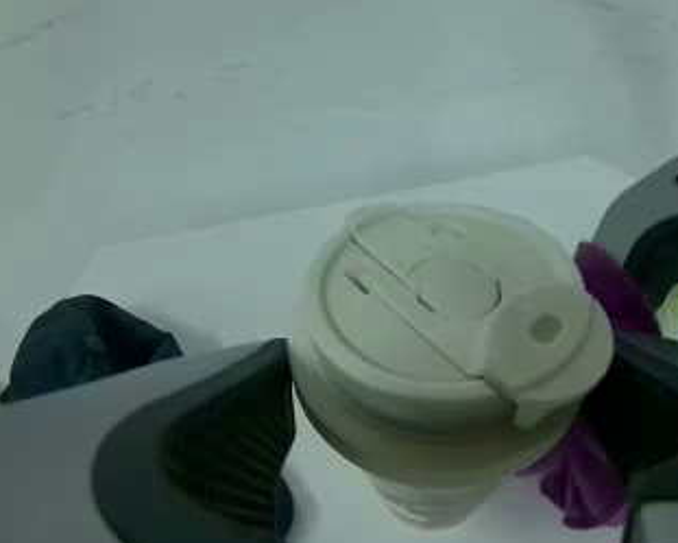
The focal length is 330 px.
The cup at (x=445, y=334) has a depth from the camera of 8.8 cm.
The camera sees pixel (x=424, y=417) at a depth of 8.7 cm.
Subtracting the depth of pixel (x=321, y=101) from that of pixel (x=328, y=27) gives -6.3 cm.
